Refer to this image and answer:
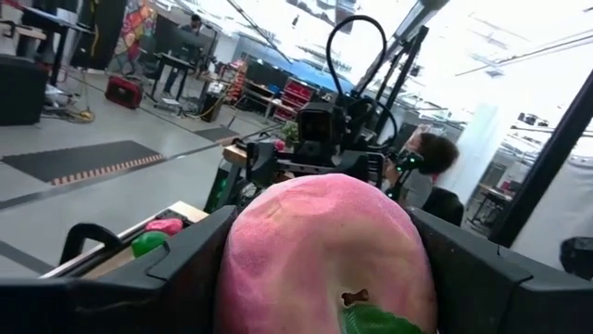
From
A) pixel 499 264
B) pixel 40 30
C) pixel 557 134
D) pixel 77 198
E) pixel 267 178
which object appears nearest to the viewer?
pixel 499 264

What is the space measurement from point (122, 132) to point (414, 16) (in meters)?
3.412

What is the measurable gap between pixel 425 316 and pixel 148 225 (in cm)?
70.2

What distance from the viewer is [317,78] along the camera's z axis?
5.322 meters

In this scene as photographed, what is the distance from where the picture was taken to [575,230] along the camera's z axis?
2.284m

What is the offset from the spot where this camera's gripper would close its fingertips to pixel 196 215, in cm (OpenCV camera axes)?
(-30.0, 11.3, 74.5)

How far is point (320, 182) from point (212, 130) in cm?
543.7

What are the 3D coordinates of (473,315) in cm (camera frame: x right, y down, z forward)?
(4.2, 3.5, 7.2)

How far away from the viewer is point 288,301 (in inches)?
2.84

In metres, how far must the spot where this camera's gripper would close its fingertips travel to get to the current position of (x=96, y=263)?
0.605

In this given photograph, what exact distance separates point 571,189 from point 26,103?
4827 millimetres

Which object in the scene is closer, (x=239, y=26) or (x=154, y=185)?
(x=154, y=185)

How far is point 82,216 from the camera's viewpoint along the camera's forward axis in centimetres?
196.6

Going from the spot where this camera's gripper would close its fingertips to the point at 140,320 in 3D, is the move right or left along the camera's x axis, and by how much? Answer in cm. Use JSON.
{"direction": "left", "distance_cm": 3.8}

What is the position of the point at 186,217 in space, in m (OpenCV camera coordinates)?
(-0.304, 0.131, 0.813)

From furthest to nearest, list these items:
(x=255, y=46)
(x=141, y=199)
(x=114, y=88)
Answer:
(x=255, y=46) > (x=114, y=88) > (x=141, y=199)

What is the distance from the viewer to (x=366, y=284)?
78 millimetres

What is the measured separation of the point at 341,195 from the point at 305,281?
26 millimetres

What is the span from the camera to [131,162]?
2.974m

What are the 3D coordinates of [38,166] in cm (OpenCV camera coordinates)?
(-199.6, -2.2, 227.6)

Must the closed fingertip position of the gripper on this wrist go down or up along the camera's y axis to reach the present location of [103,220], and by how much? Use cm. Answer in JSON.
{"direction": "down", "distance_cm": 32.7}

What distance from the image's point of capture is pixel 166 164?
10.712 ft

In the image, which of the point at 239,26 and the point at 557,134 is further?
the point at 239,26

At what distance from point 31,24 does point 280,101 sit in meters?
3.422

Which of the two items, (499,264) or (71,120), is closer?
(499,264)

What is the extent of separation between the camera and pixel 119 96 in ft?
15.041

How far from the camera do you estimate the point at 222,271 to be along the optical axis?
0.268 ft
